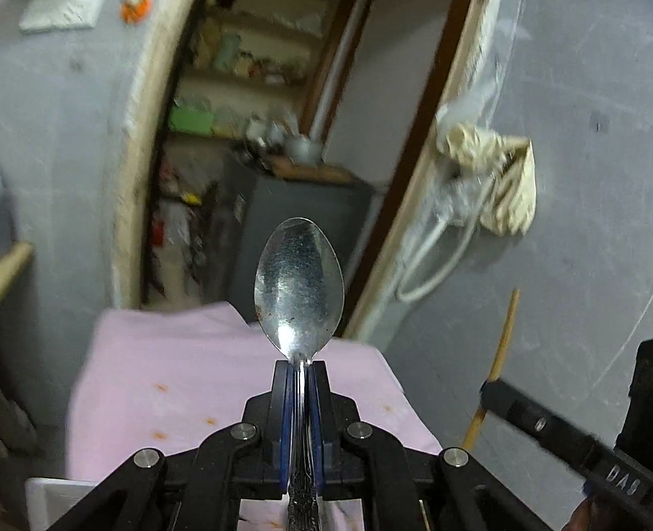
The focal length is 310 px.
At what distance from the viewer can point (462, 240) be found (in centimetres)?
76.2

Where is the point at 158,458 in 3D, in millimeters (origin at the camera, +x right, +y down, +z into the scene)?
(-41, 48, 58)

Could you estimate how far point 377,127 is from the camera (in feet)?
4.224

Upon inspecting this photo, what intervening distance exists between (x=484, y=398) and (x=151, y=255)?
160.9cm

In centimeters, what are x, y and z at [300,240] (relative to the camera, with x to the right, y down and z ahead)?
(-1.2, -1.1, 13.9)

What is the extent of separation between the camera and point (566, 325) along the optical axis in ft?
1.752

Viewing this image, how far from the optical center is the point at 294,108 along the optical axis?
5.971ft

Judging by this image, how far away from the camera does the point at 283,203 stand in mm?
1065

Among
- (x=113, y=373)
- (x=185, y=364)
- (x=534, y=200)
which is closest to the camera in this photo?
(x=113, y=373)

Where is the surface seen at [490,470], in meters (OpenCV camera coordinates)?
(0.449, 0.521, 0.608)

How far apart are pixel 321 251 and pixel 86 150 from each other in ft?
1.921

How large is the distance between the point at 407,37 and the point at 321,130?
0.794 metres

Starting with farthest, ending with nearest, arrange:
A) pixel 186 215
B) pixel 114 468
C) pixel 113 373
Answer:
pixel 186 215 → pixel 113 373 → pixel 114 468

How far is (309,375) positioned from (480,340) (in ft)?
2.527

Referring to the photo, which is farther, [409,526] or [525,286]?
[525,286]

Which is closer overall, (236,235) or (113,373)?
(113,373)

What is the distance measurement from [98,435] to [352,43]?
198.9 centimetres

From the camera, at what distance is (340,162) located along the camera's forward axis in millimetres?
1554

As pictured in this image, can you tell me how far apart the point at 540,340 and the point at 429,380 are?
0.386m

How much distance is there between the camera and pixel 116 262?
579 mm

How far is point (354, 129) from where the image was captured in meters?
1.464

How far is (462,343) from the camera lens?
0.791m

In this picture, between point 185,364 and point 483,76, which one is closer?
point 185,364
